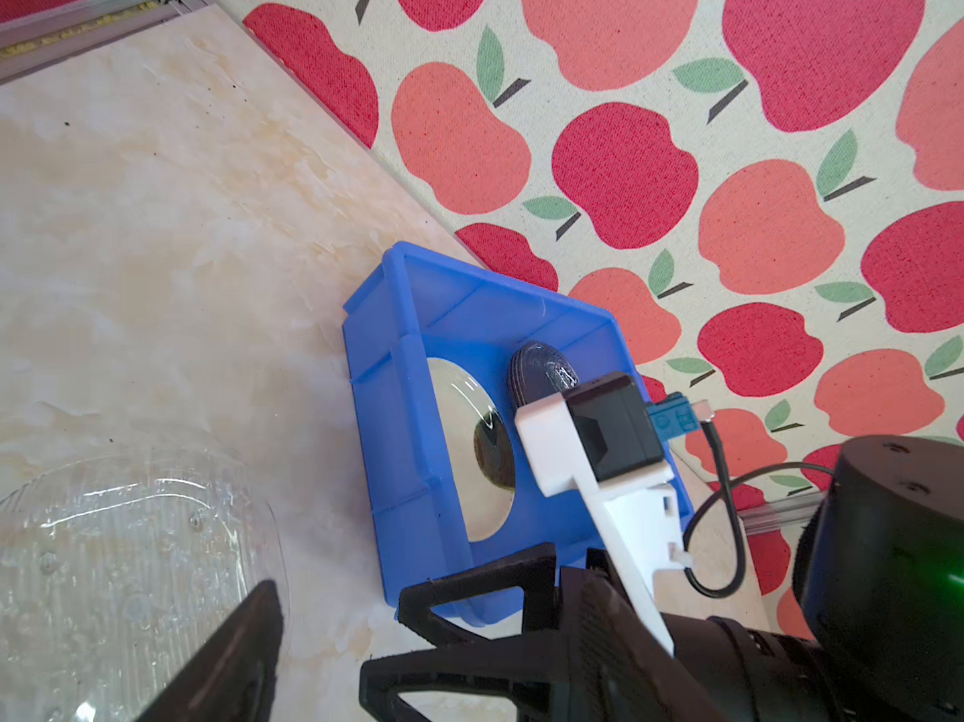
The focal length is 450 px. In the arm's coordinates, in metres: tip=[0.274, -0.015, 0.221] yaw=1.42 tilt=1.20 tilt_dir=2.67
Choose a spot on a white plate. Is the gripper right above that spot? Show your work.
White plate: pixel (467, 450)
Going straight down, the gripper lands at: (162, 656)
Offset right in the picture: about 0.210 m
Offset up in the picture: about 0.155 m
Picture right, in the arm's axes = (cos(yaw), sin(yaw)) = (cos(1.42), sin(1.42)) = (0.150, 0.989)
Picture up, in the arm's axes = (-sin(yaw), cos(yaw)) = (-0.989, 0.150)
Move = offset right * picture right + offset up * picture up = 0.210 * (0.150, 0.989) + 0.155 * (-0.989, 0.150) = (-0.122, 0.231) m
Goal = tip + move = (0.274, -0.015) + (-0.122, 0.231) = (0.152, 0.216) m
Distance to move = sqrt((-0.122)^2 + 0.231^2) = 0.261 m
Lined up (within 0.02 m)? 0.261 >= 0.02, so no
